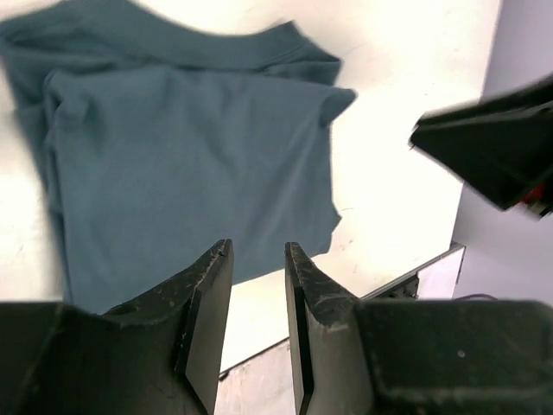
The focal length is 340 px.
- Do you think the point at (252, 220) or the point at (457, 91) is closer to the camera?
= point at (252, 220)
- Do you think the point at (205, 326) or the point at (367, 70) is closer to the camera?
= point at (205, 326)
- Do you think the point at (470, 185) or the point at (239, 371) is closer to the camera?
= point at (470, 185)
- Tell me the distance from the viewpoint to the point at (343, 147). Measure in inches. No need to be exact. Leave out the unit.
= 16
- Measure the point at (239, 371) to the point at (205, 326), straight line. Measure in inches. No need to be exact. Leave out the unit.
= 13
